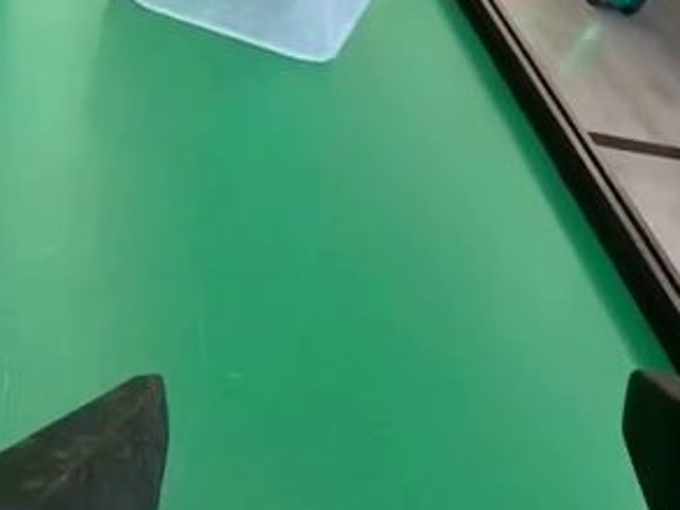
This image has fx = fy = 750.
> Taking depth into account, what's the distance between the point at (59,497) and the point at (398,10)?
roughly 46.9 centimeters
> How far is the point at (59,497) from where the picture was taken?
Maybe 7.2 centimeters.
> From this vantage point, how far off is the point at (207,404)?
About 24.8 centimeters.
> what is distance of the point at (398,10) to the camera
The point at (398,10) sits about 49.9 centimeters away.
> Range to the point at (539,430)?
Roughly 30.0 centimeters.
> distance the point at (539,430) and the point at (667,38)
They're about 331.2 centimeters apart.
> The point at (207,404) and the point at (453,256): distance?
Roughly 15.0 centimeters.
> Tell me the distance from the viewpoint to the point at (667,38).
Maybe 320.0 centimeters.
